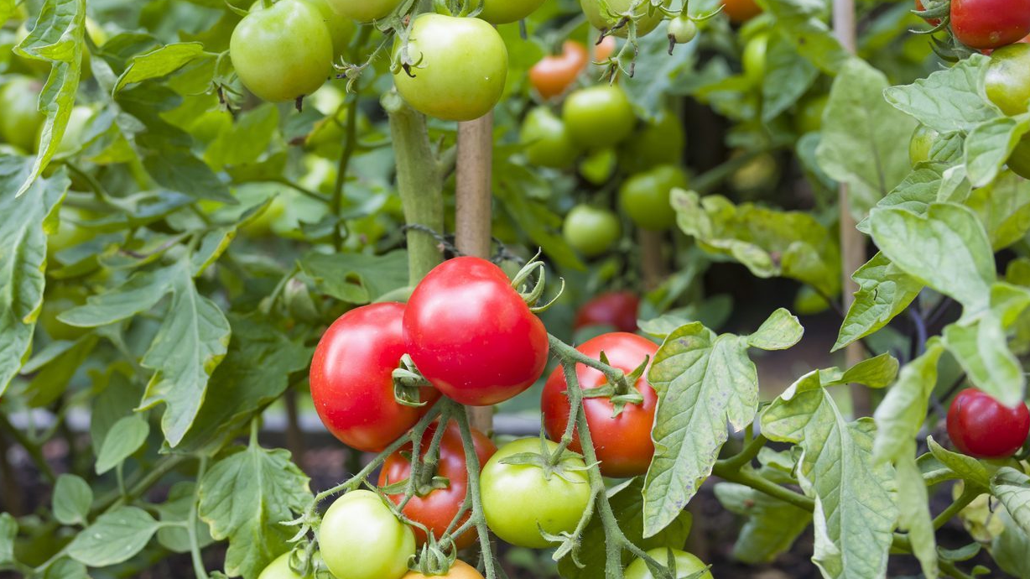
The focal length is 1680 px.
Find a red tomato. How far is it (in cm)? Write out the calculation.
Position in the image: (474, 332)
Opposite edges: (428, 274), (518, 392)
Size in pixels = sqrt((518 - 428)**2 + (392 - 274)**2) = 148 px
Physical size ~ 7.0 cm
Depth = focal length * physical size / size in pixels = 1680 * 7.0 / 148 = 79.5 cm
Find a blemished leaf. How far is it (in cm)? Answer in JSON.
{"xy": [841, 508], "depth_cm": 76.4}
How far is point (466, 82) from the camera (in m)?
0.785
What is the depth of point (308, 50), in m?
0.830
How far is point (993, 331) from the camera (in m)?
0.667
